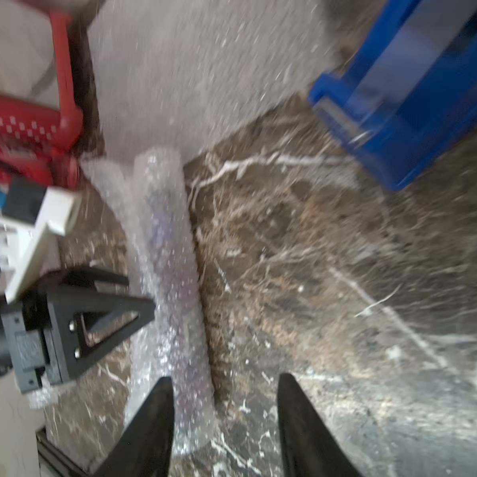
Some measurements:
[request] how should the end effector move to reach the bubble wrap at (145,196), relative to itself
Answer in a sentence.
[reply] To bring the fingertips to the bubble wrap at (145,196), the gripper must move 7.7 centimeters to the left, 0.7 centimeters up and 17.9 centimeters forward.
